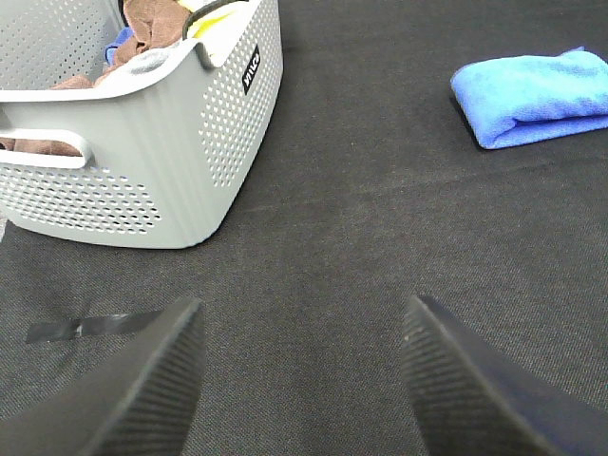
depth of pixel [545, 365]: 35.1 centimetres
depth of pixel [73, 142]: 34.7 centimetres
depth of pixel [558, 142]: 49.9 centimetres
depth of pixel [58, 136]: 34.5 centimetres
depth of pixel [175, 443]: 9.9 centimetres
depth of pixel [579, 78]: 50.6 centimetres
